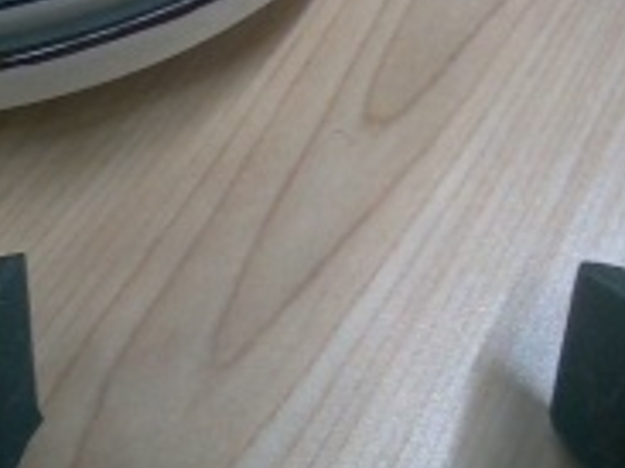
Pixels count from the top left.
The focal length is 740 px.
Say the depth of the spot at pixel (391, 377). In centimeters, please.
Approximately 10.6 cm.
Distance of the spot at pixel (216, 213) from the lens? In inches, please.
Approximately 4.6 in.
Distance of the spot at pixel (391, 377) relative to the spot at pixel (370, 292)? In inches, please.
Approximately 0.5 in.
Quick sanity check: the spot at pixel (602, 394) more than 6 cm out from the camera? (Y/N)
Y.
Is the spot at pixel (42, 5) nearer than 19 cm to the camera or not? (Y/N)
Y.
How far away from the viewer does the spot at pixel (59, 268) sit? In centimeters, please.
Approximately 10.9 cm.
